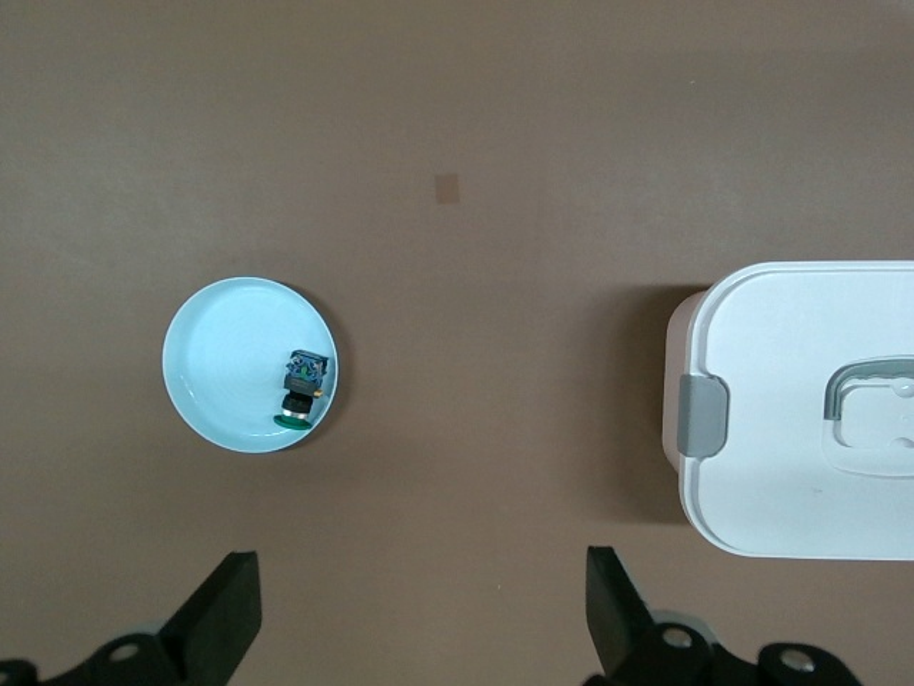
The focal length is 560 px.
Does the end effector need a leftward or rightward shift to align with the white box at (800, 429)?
The white box at (800, 429)? right.

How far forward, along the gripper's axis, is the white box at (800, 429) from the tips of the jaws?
Approximately 262 millimetres.

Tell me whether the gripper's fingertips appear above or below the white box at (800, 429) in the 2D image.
In the 2D image, the gripper's fingertips are below the white box at (800, 429).

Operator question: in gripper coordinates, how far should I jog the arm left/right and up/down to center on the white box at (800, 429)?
You'd move 273 millimetres to the right and 23 millimetres down.

